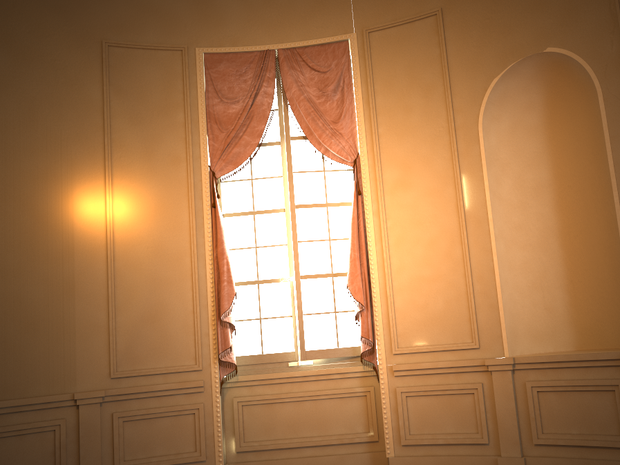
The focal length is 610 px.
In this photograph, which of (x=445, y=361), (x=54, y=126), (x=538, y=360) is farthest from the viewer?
(x=54, y=126)

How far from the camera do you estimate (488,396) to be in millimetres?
4542

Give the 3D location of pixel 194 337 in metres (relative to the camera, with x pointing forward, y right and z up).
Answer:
(5.07, -0.94, -0.86)

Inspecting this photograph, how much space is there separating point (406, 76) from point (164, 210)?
2329mm

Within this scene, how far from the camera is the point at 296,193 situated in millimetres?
5402

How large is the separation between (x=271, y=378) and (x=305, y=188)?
1.66 m

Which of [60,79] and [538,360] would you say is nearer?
[538,360]

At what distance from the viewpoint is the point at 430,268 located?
4879 mm

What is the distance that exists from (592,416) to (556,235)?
1.43m

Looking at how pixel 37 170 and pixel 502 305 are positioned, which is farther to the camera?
pixel 37 170

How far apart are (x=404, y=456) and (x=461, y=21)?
3.54 m

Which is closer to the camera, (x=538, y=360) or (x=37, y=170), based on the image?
(x=538, y=360)

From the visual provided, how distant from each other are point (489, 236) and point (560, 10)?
1747 mm

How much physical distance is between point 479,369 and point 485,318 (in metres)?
0.40

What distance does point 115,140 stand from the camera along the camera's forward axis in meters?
5.22

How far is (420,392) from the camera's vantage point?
188 inches

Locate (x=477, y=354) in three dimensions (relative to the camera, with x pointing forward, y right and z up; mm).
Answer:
(4619, 1289, -940)

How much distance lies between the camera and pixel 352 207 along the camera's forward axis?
5116 mm

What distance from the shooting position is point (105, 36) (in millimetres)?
5369

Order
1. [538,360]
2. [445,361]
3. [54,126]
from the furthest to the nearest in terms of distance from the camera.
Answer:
[54,126]
[445,361]
[538,360]

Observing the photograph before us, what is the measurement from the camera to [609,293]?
445 centimetres

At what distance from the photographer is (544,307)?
15.5 feet

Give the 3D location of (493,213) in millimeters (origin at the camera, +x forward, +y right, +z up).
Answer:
(4710, 1434, 151)
